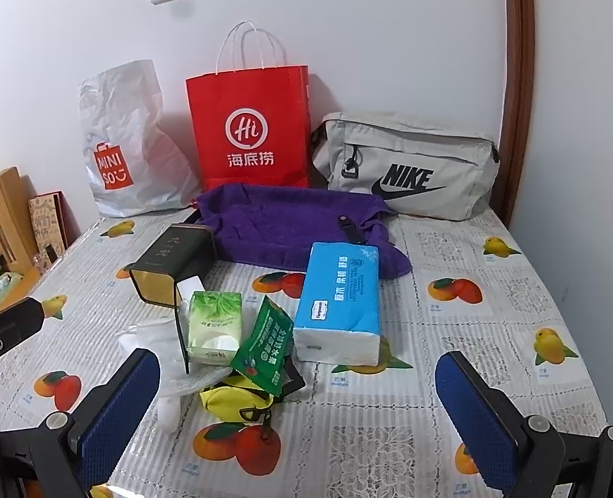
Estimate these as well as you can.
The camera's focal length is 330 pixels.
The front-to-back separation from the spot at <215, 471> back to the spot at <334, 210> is 383 millimetres.
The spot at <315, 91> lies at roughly 665 millimetres from the camera.
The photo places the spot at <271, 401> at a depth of 286 millimetres.
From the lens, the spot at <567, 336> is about 329 millimetres away.
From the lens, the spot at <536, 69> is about 519 millimetres away.
